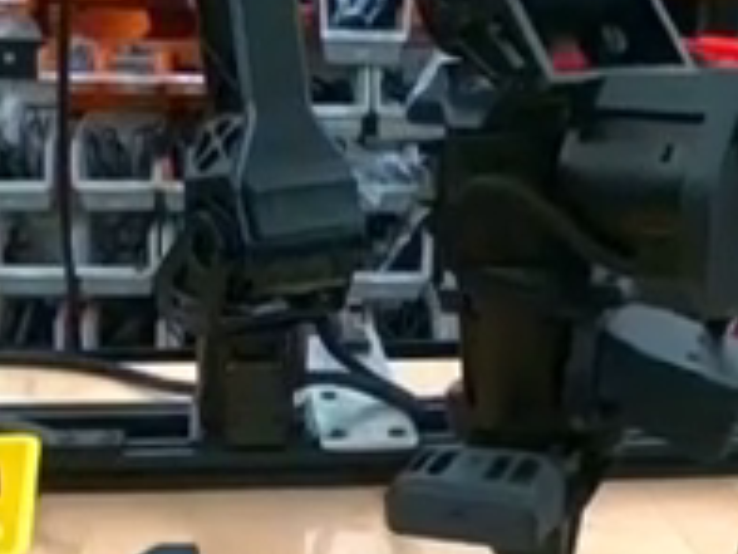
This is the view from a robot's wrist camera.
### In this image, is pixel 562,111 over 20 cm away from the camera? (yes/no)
yes

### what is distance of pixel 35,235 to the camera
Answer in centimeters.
Approximately 226.6 cm.

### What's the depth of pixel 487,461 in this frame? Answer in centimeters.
Somewhere near 43.3 cm.

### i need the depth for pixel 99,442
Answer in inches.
That's 23.7 in.

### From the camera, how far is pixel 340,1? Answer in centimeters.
221.7 cm.

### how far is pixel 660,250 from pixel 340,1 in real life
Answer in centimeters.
189.4 cm

